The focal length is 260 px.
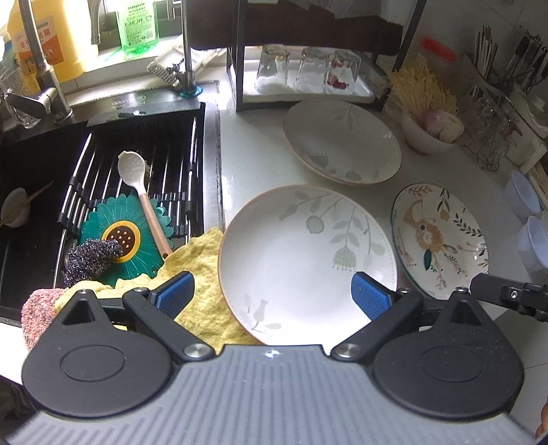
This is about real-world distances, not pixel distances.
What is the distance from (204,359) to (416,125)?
42.3 centimetres

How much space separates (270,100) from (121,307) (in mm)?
400

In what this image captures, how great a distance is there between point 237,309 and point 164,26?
2.019 feet

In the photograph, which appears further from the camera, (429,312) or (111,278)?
(111,278)

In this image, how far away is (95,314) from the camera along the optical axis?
6.9cm

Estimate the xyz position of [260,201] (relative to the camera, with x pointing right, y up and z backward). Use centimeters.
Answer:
(-1.5, 1.6, -27.8)

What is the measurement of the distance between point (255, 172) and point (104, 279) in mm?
270

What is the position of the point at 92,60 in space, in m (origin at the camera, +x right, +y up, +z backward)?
(-0.431, 0.368, -0.408)

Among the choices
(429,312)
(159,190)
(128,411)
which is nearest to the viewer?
(128,411)

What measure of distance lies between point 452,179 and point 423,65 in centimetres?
29.6

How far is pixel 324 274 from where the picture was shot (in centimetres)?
27.4

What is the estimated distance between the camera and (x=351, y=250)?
0.286 metres

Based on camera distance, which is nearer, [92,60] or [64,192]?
[64,192]

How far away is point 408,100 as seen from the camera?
349 millimetres

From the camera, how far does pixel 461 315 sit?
76 millimetres

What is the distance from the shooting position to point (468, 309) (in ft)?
0.241

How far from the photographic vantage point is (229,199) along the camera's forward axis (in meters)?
0.313

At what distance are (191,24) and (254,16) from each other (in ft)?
0.349

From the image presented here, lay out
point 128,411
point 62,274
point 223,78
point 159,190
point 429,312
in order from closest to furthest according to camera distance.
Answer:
point 128,411 → point 429,312 → point 62,274 → point 159,190 → point 223,78

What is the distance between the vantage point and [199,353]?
5.7cm

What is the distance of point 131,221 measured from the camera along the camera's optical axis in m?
0.362

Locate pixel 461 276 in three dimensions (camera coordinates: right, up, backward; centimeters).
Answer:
(26.1, -8.5, -28.1)

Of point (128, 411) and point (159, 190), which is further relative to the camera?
point (159, 190)
